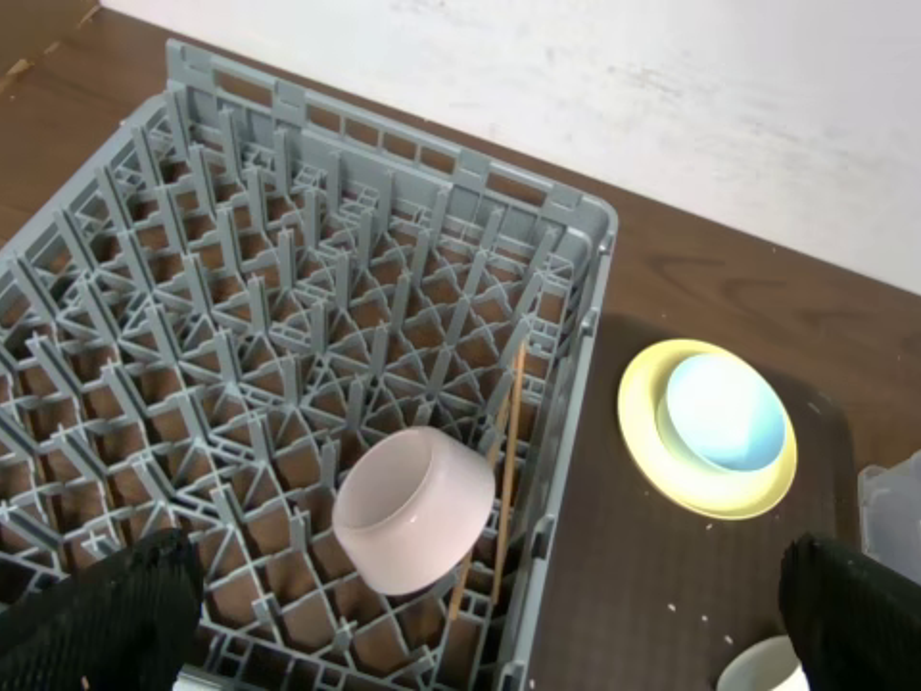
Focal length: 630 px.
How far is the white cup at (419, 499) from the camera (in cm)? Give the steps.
Physical size ~ 10.7 cm
Opposite edges: (355, 564), (470, 449)
Size in pixels = sqrt((470 - 355)**2 + (564 - 449)**2) = 163 px
Distance = focal length * physical size / size in pixels = 630 * 10.7 / 163 = 41.4 cm
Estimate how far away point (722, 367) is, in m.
0.610
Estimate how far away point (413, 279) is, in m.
0.619
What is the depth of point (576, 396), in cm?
48.8
